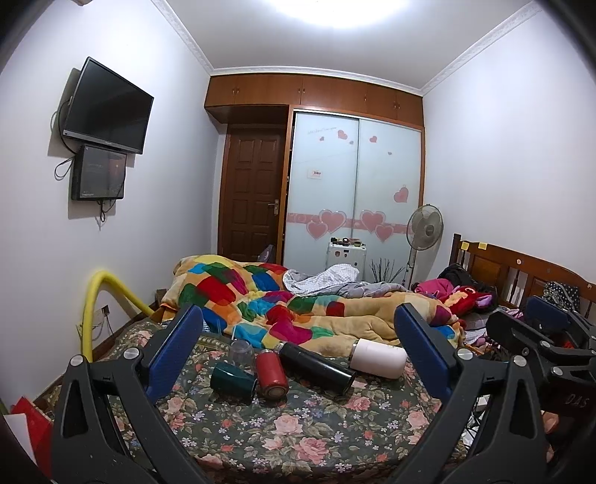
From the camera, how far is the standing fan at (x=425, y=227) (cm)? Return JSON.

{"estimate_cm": 183.0}

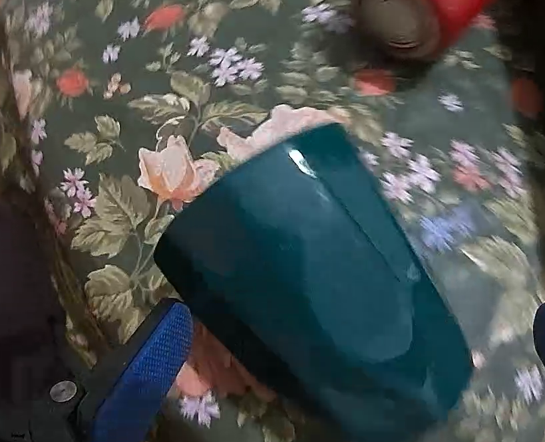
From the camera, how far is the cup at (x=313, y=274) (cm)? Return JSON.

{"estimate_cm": 10.3}

